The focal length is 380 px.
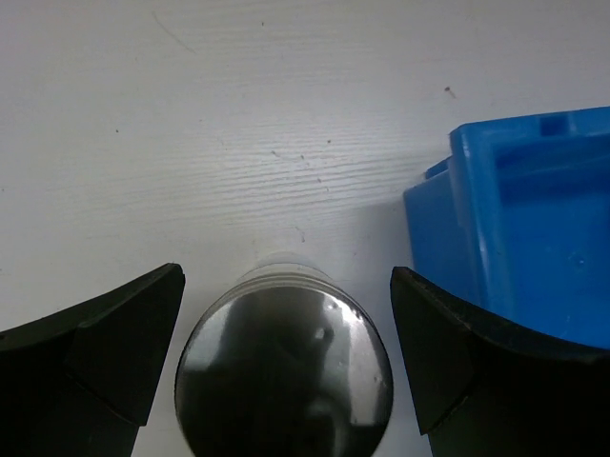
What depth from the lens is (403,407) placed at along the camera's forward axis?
24.7cm

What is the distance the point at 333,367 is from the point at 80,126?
23.7 cm

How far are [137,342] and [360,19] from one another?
245mm

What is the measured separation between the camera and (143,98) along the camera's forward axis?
247mm

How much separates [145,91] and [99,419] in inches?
8.49

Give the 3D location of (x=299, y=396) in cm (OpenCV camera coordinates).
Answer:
(0.0, 4.3, 9.7)

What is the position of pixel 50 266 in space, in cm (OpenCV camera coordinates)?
(-16.2, 2.2, 24.2)

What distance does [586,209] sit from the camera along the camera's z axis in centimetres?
25.3

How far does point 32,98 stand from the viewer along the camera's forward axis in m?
0.244

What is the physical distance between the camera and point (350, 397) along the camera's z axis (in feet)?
0.322

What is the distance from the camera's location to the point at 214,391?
0.316 feet

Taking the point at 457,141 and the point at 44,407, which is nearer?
the point at 44,407

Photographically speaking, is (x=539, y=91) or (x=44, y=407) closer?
(x=44, y=407)

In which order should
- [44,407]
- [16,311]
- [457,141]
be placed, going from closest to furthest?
[44,407] → [457,141] → [16,311]

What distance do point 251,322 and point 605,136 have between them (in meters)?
0.155

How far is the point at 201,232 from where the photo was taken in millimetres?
246

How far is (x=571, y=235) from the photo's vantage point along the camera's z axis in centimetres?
25.2
